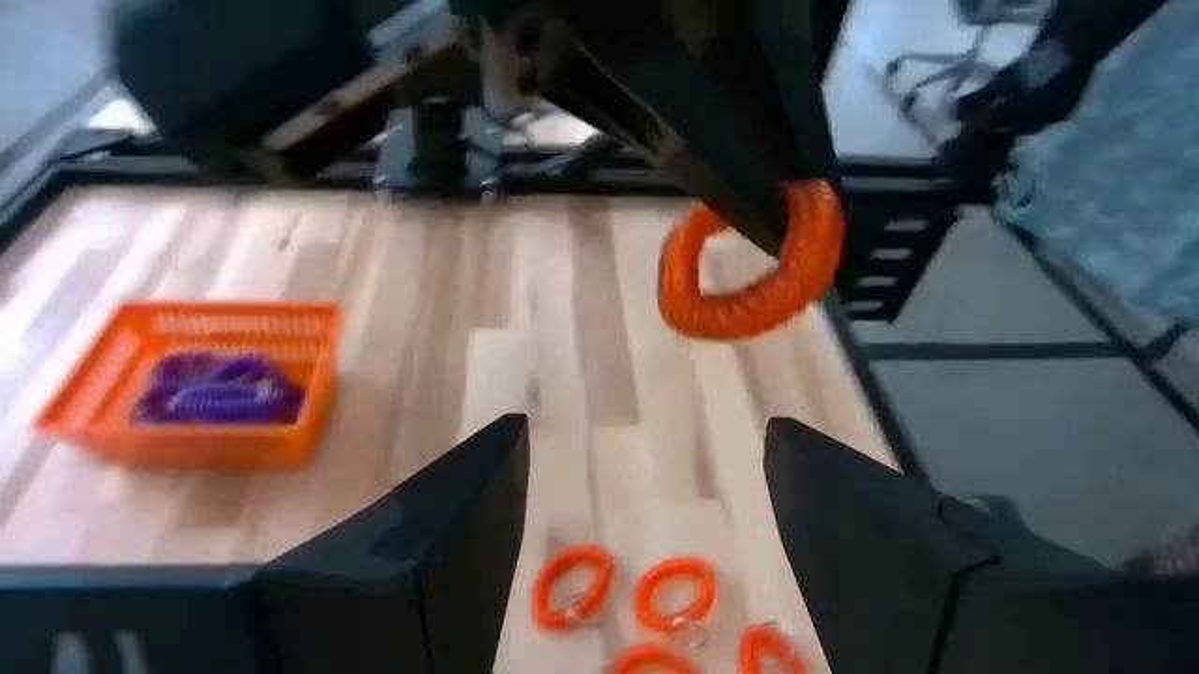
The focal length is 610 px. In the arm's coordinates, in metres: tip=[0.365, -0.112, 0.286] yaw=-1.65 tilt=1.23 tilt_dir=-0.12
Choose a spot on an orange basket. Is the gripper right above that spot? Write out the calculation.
Orange basket: at (197, 382)
Where the gripper would land: below the image
Gap right in the image ≈ -0.261 m
Gap up in the image ≈ 0.220 m
Image right, in the arm's axes = (cos(yaw), sin(yaw)) = (cos(-1.65), sin(-1.65)) = (-0.079, -0.997)
Image up, in the arm's axes = (-sin(yaw), cos(yaw)) = (0.997, -0.079)
Move = gap right * image right + gap up * image up = -0.261 * (-0.079, -0.997) + 0.220 * (0.997, -0.079) = (0.240, 0.243) m
Goal = tip + move = (0.365, -0.112) + (0.240, 0.243) = (0.605, 0.131) m
Length of the move = sqrt(0.240^2 + 0.243^2) = 0.342 m
Lined up (within 0.02 m)? 0.342 >= 0.02, so no
